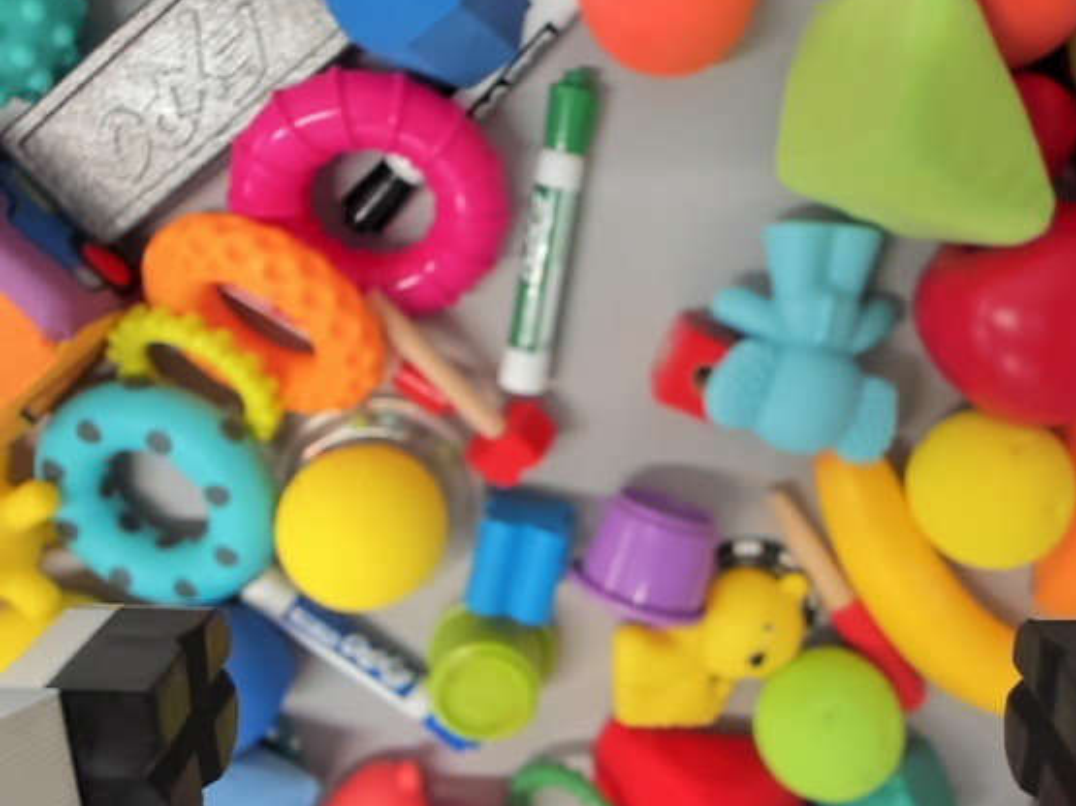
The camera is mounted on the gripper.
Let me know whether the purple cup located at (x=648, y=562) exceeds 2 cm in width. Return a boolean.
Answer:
True
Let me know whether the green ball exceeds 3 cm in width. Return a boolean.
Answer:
True
